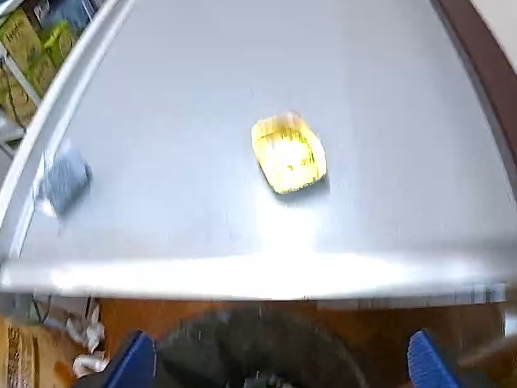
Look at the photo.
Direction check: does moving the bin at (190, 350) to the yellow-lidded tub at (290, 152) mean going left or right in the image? right
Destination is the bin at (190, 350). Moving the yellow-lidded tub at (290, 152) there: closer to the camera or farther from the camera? farther
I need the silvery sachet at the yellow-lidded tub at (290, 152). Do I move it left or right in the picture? right
